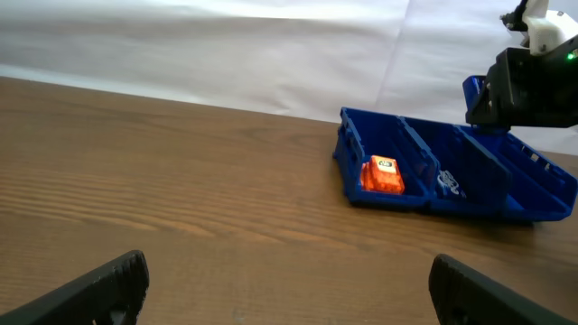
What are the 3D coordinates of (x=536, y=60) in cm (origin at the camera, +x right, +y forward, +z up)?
(24.9, 28.4, 10.0)

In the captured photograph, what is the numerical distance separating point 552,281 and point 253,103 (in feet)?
1.721

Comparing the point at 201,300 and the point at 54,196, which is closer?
the point at 201,300

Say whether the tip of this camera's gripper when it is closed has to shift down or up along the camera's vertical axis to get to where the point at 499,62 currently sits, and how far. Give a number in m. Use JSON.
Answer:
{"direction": "up", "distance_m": 0.138}

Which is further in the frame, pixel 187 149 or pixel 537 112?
pixel 187 149

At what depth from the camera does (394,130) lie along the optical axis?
0.474 meters

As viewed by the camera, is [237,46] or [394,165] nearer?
[394,165]

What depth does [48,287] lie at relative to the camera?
241 millimetres

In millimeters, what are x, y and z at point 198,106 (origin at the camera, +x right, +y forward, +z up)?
(-172, 597, 117)

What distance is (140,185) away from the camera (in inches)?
14.46

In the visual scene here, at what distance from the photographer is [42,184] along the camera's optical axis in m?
0.341

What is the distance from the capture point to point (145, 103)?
567mm

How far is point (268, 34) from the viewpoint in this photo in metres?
0.530

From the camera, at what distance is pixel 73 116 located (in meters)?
0.485

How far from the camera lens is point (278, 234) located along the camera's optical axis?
1.094ft

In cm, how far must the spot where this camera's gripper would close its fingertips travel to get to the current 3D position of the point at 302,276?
20.8

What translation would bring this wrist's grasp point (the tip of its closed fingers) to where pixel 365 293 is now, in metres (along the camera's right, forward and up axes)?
(0.080, 0.187, -0.091)

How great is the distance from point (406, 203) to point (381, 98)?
11.04 inches

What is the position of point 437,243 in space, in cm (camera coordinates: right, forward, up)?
(19.2, 36.0, -9.9)

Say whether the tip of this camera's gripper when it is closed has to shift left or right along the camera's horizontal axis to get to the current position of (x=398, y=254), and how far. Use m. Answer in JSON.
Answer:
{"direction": "right", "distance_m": 0.133}

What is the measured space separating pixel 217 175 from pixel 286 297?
0.200 meters

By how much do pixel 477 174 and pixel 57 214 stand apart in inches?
20.90

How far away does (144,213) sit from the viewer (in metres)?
0.328

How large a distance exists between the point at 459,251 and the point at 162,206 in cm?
36.1

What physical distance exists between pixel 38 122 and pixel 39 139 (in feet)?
0.198

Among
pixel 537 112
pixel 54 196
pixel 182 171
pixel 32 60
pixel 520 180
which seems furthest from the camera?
pixel 32 60

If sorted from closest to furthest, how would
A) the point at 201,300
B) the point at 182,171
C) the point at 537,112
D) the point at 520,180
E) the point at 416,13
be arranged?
the point at 201,300 → the point at 537,112 → the point at 182,171 → the point at 520,180 → the point at 416,13
